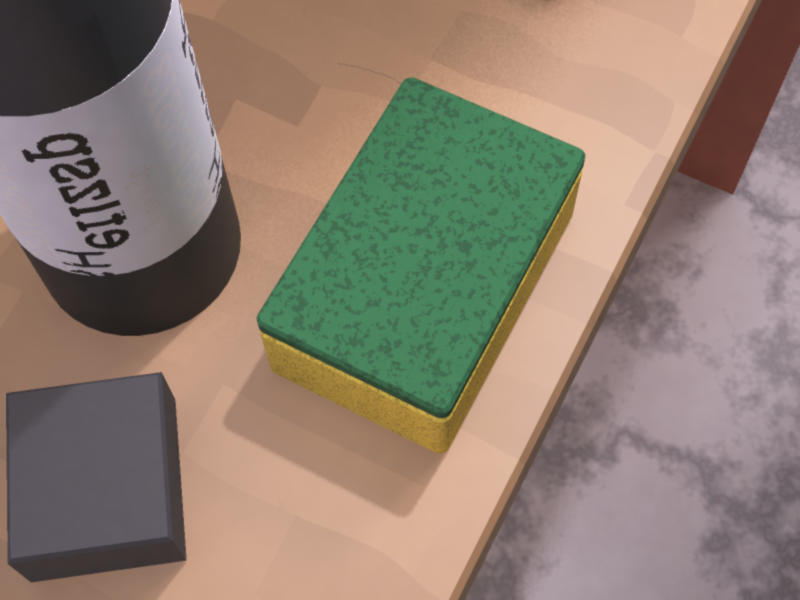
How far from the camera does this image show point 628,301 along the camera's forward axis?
1327 mm

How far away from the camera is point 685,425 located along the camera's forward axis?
1.269 m

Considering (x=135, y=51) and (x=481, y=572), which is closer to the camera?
(x=135, y=51)

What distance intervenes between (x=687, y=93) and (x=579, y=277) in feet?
0.243

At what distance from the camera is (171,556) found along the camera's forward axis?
334mm

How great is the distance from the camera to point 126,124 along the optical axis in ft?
0.918

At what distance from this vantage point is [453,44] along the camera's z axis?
41.0cm

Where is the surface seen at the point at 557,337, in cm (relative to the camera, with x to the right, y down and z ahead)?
(4.5, 1.1, 36.7)

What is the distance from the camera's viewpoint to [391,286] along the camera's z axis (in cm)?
33.5

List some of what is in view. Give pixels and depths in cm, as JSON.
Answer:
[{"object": "sponge", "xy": [421, 263], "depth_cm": 33.8}]

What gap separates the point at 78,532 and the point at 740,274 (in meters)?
1.110

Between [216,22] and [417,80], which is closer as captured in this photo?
[417,80]

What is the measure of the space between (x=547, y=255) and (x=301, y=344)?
0.266ft

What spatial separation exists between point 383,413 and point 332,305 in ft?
0.110

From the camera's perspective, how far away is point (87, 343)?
0.368 metres

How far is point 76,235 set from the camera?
31.2 cm

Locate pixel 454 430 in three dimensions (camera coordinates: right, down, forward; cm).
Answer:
(1.5, 3.5, 34.5)

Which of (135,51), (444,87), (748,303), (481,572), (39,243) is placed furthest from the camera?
(748,303)
